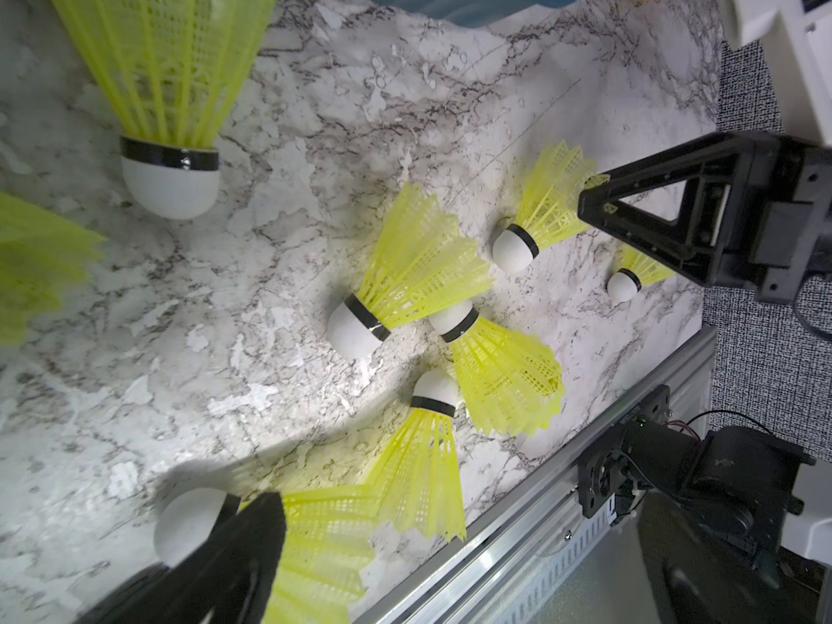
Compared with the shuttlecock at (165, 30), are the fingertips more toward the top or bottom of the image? bottom
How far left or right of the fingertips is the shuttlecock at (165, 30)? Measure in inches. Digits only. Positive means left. 3.0
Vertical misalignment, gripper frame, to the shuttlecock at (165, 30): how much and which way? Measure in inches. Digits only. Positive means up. 4.1
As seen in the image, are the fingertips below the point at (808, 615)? no
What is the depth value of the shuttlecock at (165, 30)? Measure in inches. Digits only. 3.8
